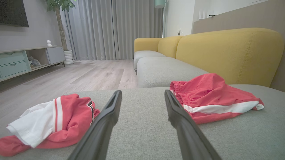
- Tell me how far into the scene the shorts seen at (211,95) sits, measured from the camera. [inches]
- Approximately 12.3in
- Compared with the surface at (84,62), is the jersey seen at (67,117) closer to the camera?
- Yes
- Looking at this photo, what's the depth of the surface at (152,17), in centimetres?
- Approximately 338.7cm
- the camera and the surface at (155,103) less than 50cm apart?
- Yes
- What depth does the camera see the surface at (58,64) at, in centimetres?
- Approximately 278.8cm
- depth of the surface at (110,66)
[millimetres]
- Approximately 2643mm
